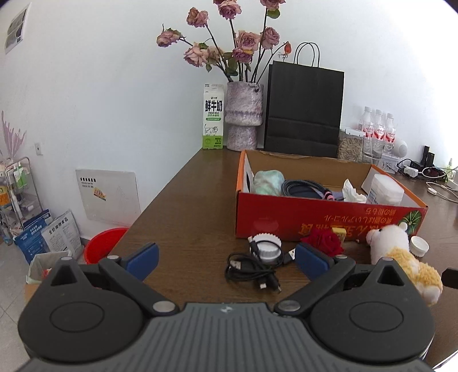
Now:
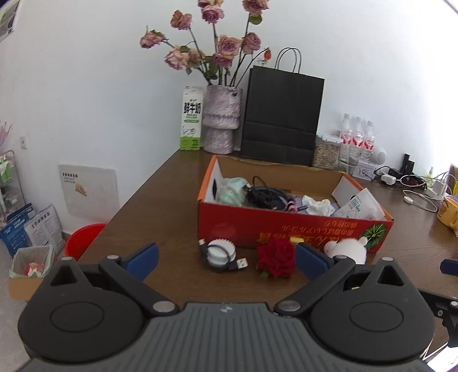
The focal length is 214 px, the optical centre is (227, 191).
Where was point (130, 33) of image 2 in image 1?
[144, 34]
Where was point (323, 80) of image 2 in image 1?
[342, 73]
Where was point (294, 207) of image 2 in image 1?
[332, 197]
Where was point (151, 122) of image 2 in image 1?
[171, 123]
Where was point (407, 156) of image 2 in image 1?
[427, 148]
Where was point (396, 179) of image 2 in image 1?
[419, 172]
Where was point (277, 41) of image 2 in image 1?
[294, 36]
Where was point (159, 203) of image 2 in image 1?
[189, 200]
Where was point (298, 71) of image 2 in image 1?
[317, 65]
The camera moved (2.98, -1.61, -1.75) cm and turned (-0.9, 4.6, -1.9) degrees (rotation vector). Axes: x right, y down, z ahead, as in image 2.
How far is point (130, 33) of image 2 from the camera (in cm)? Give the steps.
In image 1: (144, 34)
Lens distortion: too large to triangulate
Depth by eye ≈ 65.4 cm
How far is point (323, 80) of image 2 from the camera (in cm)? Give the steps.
In image 1: (342, 73)
Lens distortion: too large to triangulate
Depth by eye ≈ 60.1 cm
